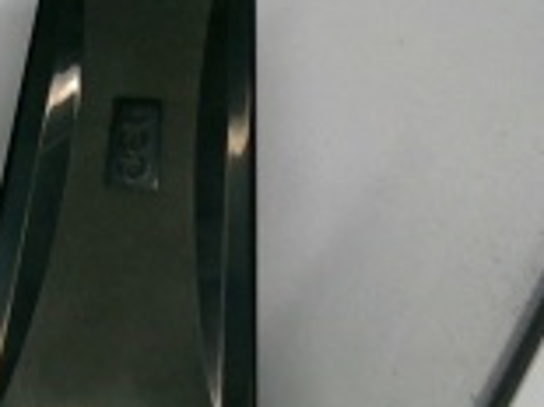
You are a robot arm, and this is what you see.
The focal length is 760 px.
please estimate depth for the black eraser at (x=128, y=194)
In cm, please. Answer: Roughly 14.4 cm.
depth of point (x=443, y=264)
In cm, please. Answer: Roughly 18.1 cm.
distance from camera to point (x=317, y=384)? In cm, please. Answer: Roughly 16.2 cm.
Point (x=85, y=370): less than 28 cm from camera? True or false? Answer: True.
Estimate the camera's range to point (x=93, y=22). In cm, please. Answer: Roughly 16.3 cm.
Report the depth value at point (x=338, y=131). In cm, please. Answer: Roughly 19.5 cm.
